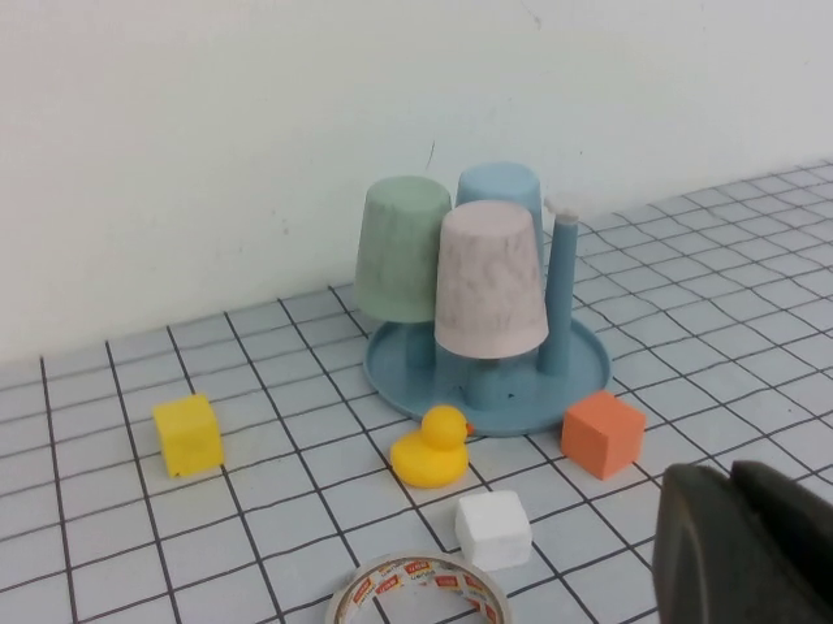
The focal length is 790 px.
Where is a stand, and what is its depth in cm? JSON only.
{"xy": [392, 371], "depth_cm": 61.3}
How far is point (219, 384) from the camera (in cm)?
60.1
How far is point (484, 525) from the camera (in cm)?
42.7
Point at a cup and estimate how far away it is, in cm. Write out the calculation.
Position in the image: (488, 276)
Endpoints: (491, 200), (491, 359)
Span in pixels = 359 − 200 = 159 px
True span ≈ 10.3 cm
Distance = focal length × true span ÷ span in pixels = 790 × 10.3 ÷ 159 = 51.2 cm
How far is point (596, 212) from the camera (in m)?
0.884
